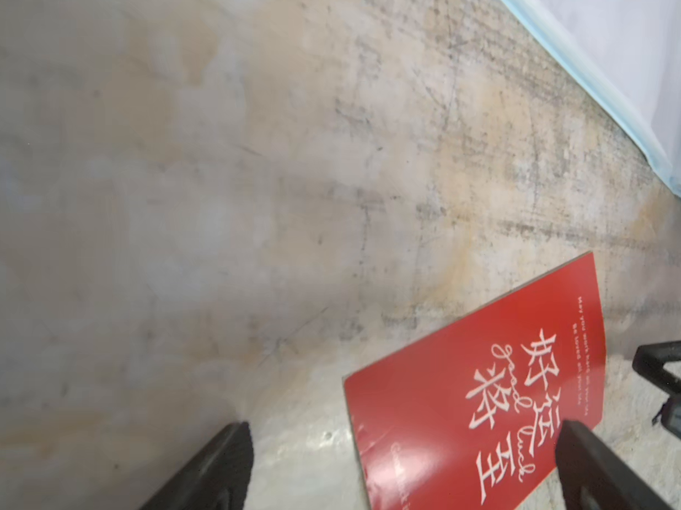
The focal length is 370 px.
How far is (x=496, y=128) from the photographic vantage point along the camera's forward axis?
13.4 cm

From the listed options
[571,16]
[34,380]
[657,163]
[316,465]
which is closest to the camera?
[34,380]

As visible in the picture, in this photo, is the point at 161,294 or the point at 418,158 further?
the point at 418,158

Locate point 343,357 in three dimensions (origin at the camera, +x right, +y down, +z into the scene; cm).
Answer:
(0.2, 2.9, 11.7)

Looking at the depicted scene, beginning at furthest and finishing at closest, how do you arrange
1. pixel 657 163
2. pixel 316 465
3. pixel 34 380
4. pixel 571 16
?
1. pixel 657 163
2. pixel 571 16
3. pixel 316 465
4. pixel 34 380

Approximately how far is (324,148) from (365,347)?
59 millimetres

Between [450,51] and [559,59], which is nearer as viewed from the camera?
[450,51]

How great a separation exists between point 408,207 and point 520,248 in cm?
6.0

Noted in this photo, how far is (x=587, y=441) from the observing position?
7.7 cm

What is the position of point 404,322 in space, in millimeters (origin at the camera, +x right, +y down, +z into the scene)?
(22, 21, 126)

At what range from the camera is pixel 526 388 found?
0.511 feet

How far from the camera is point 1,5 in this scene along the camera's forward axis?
0.261 ft

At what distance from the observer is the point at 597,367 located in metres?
0.18

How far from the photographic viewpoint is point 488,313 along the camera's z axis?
0.464 feet

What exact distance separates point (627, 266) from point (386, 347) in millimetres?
162

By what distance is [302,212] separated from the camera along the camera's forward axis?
0.11 meters

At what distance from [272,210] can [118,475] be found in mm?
66

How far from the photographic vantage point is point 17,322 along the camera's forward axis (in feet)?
0.28

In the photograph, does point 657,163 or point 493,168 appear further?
point 657,163

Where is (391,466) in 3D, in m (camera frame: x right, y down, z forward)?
(0.019, 0.068, 0.130)

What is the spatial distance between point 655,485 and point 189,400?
30.8 centimetres

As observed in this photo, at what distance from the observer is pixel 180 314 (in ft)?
0.32

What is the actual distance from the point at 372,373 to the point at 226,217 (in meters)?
0.06
